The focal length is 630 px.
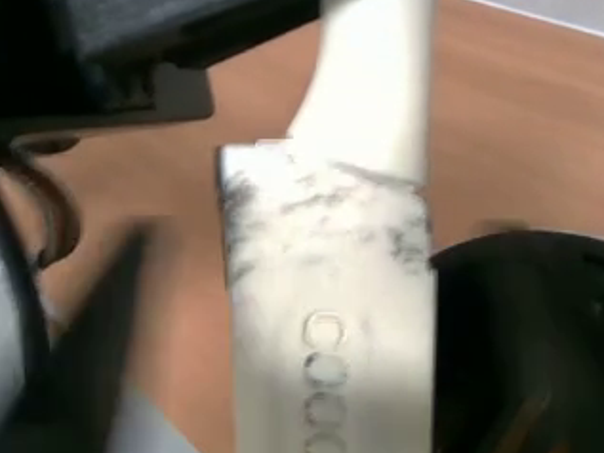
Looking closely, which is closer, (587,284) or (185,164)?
(587,284)

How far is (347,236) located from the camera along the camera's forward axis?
115 millimetres

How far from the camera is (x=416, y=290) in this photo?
0.114m

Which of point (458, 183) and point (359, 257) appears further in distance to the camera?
point (458, 183)

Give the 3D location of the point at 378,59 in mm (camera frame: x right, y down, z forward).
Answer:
(14, -32, 120)

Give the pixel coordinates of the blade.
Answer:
[334, 406]

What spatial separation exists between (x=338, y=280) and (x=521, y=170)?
0.511 m

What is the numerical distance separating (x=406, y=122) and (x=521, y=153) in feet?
1.674

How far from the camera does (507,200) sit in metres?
0.554

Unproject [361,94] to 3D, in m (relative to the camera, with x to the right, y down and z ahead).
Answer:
(0.011, -0.025, 0.120)

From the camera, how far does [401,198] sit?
0.118 m

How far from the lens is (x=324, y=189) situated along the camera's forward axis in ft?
0.388

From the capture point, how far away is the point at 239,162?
0.398 ft

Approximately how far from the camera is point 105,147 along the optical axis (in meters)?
0.694

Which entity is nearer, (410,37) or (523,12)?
(410,37)

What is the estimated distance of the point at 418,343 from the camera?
105 mm

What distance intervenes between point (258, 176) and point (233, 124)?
0.587 meters

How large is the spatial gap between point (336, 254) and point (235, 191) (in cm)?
2.3
